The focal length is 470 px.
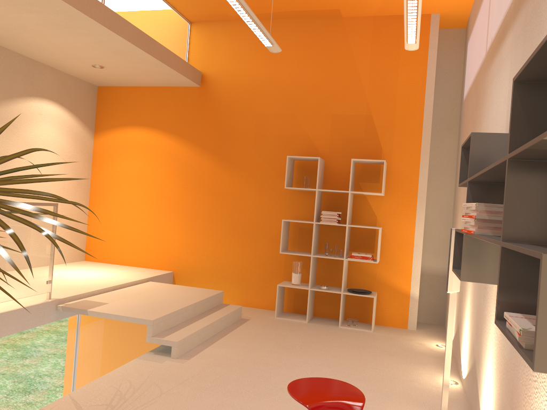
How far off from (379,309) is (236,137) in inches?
115

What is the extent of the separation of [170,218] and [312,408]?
477 cm

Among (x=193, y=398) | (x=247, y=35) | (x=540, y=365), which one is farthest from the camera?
(x=247, y=35)

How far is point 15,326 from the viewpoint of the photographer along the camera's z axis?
13.0 ft

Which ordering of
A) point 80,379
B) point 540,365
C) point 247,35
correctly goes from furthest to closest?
point 247,35 → point 80,379 → point 540,365

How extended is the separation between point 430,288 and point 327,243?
61.1 inches

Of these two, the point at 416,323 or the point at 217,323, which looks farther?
the point at 416,323

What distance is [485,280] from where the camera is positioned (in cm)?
247

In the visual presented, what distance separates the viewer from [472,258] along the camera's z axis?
2488 millimetres

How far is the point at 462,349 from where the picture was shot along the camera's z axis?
163 inches

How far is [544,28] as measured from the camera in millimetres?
2188

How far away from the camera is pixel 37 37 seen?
4.95 meters

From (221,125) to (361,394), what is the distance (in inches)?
185

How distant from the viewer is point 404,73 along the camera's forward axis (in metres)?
5.83

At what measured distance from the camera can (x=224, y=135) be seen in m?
6.46

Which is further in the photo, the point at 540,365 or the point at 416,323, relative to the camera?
the point at 416,323

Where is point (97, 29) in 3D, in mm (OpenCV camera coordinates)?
(-1703, -1698, 4583)

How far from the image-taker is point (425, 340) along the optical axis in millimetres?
5285

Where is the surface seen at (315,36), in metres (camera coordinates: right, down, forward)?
(0.55, -2.19, 6.15)

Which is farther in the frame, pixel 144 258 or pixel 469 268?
pixel 144 258

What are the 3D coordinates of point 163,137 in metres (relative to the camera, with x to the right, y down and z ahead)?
(-1.56, -0.96, 6.72)

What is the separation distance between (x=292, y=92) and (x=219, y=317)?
10.0 feet

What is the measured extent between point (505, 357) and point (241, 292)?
422 centimetres
